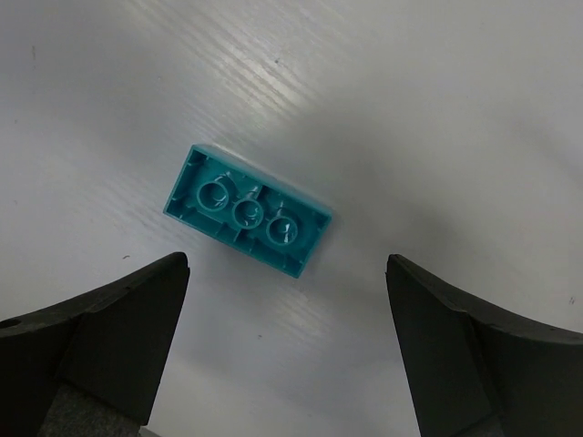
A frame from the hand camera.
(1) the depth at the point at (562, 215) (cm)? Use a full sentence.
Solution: Measured from the camera, the point at (562, 215) is 17.1 cm away.
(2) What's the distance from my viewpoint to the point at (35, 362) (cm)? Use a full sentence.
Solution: The z-distance from the camera to the point at (35, 362) is 6.5 cm.
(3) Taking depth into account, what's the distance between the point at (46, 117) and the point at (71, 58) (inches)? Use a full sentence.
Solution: A string stretched from the point at (46, 117) to the point at (71, 58) would measure 1.2 in.
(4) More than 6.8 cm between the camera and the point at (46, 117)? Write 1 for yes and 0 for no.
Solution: 1
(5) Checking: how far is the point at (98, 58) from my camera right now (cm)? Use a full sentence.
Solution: In this image, the depth of the point at (98, 58) is roughly 15.6 cm.
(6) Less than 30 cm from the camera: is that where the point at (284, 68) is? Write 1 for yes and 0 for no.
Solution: 1
